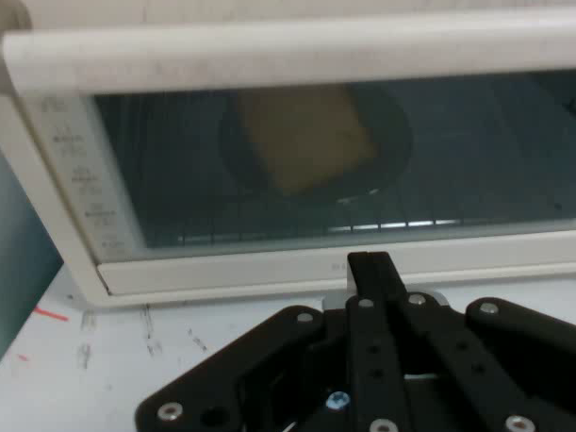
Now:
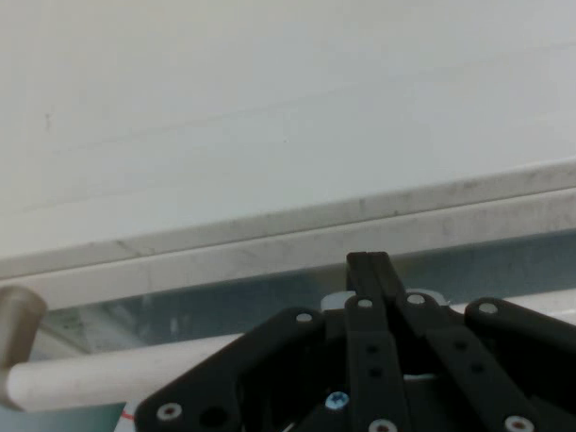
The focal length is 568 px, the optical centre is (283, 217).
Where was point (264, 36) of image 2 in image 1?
out of view
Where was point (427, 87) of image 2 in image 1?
out of view
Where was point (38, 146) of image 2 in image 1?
out of view
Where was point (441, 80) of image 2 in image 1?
out of view
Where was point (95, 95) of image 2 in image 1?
out of view
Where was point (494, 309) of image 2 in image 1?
on the gripper
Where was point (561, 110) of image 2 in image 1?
out of view
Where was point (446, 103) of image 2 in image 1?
out of view
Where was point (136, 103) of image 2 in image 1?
out of view
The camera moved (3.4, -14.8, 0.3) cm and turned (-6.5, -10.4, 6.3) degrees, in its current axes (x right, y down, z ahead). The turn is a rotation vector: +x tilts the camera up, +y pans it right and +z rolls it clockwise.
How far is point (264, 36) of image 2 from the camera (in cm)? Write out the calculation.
Same point in image 1: out of view, so can't triangulate
Depth ≈ 27.9 cm
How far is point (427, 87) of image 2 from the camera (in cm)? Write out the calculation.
Same point in image 1: out of view, so can't triangulate
Depth ≈ 23.9 cm
